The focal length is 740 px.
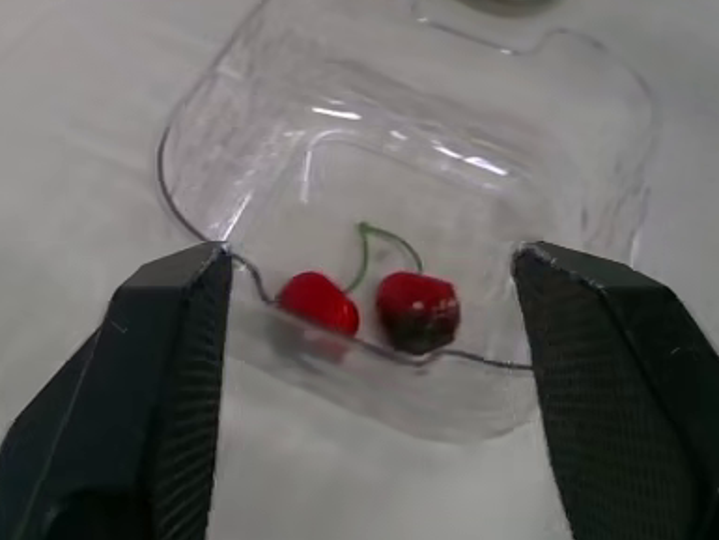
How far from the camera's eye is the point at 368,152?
330 millimetres

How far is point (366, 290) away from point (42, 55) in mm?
189

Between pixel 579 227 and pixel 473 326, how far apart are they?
0.07 metres

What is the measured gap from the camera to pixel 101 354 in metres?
0.07

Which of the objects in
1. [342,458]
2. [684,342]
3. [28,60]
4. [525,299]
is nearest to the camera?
[684,342]

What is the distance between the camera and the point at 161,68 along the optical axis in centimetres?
33.5

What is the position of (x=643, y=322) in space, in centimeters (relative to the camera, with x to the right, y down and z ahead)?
(2.8, 0.5, 7.4)

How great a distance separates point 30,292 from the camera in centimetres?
26.3

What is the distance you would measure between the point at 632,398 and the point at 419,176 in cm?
26.3

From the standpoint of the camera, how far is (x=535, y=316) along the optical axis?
100 mm

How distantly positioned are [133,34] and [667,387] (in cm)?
33.3

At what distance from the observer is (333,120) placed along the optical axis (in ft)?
1.09

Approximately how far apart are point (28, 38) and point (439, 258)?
8.59 inches

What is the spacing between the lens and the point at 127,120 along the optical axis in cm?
31.5

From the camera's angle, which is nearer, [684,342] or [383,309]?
[684,342]

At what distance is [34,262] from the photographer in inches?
10.61

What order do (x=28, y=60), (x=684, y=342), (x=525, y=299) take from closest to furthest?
(x=684, y=342), (x=525, y=299), (x=28, y=60)

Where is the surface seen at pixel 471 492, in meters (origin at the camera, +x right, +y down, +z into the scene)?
(0.037, 0.073, 0.253)

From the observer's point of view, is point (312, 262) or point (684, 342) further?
point (312, 262)

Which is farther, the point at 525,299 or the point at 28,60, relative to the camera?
the point at 28,60

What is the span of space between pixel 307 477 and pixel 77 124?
180 mm

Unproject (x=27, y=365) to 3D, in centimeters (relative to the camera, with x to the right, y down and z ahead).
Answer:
(-11.5, 3.3, 24.8)

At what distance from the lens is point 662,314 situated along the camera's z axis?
7.5 cm
